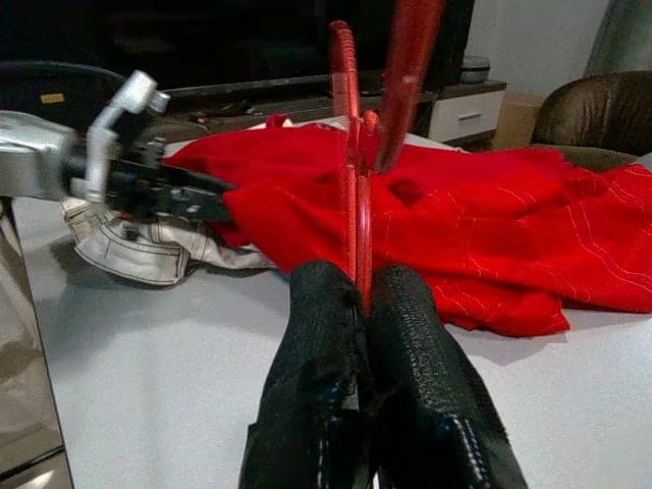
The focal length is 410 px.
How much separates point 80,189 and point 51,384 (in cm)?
13.8

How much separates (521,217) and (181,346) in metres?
0.321

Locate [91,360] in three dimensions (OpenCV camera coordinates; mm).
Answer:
(-156, 80, 276)

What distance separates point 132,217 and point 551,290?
340 millimetres

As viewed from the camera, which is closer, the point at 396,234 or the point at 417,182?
the point at 396,234

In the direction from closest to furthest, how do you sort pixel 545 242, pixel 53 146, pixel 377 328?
pixel 377 328 < pixel 53 146 < pixel 545 242

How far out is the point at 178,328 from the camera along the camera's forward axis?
30.5 cm

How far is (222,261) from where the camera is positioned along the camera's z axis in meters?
0.360

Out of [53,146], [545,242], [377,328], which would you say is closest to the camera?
[377,328]

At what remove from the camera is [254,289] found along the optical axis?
0.346m

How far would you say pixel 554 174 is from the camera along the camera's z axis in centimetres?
49.4

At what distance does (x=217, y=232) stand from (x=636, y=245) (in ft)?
1.340

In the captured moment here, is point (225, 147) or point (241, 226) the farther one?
point (225, 147)

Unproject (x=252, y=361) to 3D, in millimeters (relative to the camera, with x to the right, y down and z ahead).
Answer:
(-50, 82, 281)

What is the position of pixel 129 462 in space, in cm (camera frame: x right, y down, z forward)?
(-10.2, 11.6, 21.6)

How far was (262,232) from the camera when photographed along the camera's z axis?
33.0 cm

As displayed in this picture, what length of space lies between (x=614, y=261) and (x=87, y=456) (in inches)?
17.33

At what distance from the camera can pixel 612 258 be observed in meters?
0.389

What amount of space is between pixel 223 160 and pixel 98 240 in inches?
5.22

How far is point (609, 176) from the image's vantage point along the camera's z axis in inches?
19.78

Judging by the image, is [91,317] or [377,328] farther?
[91,317]

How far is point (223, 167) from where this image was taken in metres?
0.398

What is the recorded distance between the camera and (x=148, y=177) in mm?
324
